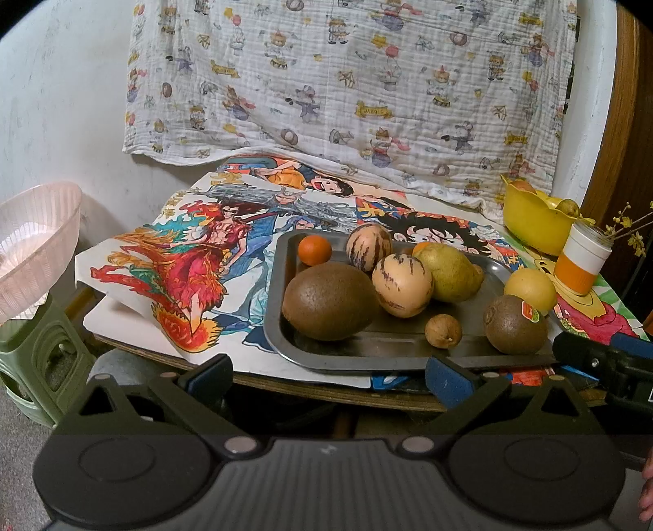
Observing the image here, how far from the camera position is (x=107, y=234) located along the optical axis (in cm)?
72.8

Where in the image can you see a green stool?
[40,364]

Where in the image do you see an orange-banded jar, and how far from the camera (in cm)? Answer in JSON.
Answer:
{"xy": [583, 259], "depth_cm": 34.2}

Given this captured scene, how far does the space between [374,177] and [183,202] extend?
0.366 meters

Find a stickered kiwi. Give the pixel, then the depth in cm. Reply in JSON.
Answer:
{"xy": [515, 325], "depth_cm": 20.9}

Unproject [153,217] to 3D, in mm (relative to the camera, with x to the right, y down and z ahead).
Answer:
(-466, -172, 686)

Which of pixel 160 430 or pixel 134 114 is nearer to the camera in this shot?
pixel 160 430

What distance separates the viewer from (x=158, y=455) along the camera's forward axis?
0.159ft

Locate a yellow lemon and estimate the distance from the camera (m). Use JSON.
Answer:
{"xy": [529, 288], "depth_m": 0.264}

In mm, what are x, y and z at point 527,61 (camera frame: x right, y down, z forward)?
(405, -455, 389)

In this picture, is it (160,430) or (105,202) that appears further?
(105,202)

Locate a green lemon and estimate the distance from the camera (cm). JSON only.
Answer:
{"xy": [449, 273], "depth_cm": 26.1}

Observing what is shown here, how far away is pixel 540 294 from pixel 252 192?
1.333 feet

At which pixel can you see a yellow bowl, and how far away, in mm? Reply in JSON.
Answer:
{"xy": [529, 221], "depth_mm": 448}

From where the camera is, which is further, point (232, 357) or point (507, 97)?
point (507, 97)

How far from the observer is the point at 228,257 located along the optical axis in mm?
294

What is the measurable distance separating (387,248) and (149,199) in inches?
25.99

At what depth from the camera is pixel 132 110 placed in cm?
51.4

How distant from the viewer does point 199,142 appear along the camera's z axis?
553mm

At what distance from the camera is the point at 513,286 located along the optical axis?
0.910ft

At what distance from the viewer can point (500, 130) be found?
0.486 meters

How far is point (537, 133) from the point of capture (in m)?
0.483

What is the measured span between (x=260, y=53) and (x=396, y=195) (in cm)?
39.6
